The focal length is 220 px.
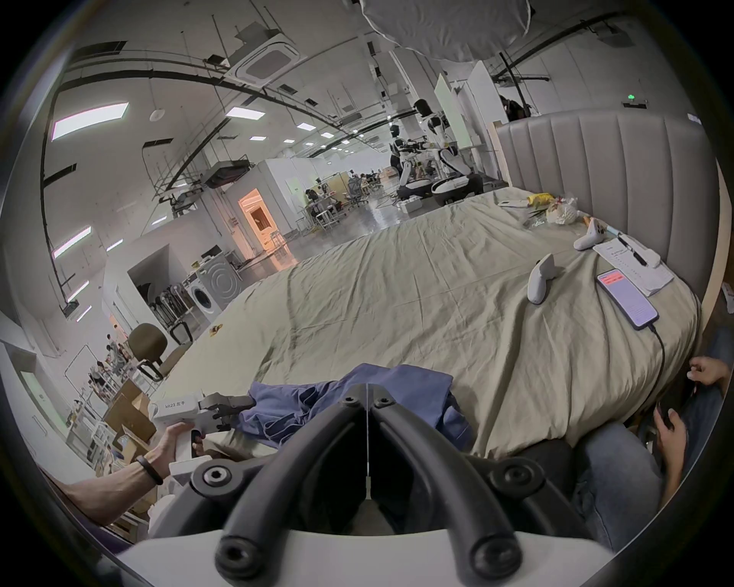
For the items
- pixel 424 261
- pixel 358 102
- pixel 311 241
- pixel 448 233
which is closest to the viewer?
pixel 424 261

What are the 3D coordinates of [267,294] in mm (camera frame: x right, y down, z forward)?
(-529, 4, 1077)

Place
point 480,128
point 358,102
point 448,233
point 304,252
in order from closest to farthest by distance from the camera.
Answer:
point 448,233 → point 480,128 → point 304,252 → point 358,102

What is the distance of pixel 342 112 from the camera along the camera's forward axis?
20.230 ft

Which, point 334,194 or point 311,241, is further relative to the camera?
point 334,194

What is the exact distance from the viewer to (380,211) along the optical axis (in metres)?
4.56

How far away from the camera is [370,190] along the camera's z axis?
264.75 inches

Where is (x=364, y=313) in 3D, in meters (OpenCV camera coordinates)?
(-0.006, 0.050, 0.556)

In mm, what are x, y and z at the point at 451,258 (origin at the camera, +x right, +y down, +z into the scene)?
(247, -104, 602)

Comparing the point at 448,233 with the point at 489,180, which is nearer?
the point at 448,233

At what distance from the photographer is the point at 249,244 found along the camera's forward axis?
7.57m

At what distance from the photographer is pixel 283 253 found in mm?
5539

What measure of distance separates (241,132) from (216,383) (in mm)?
9074

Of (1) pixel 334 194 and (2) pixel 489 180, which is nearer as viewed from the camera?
(2) pixel 489 180

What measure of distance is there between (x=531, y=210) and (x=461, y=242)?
331 millimetres

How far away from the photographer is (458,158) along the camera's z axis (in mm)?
2397

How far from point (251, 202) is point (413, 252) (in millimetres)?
8399

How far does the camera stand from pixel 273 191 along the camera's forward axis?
21.675 feet

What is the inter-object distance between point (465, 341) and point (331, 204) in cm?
693.9

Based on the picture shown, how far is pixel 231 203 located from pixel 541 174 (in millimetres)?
9207

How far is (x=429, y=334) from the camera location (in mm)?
405

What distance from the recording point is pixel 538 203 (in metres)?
0.62

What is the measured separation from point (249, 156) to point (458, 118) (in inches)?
291.36
